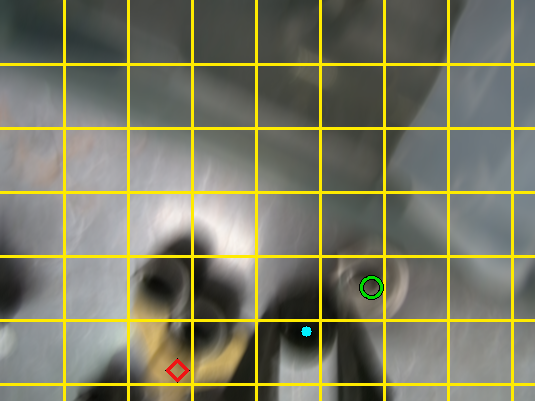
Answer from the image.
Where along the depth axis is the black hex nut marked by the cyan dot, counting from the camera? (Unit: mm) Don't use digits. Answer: ninety-four millimetres
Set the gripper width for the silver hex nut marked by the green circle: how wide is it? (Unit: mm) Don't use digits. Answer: twenty-four millimetres
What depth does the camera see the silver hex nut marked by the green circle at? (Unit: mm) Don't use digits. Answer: ninety millimetres
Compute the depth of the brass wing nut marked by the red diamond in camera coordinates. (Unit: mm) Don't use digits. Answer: eighty-eight millimetres
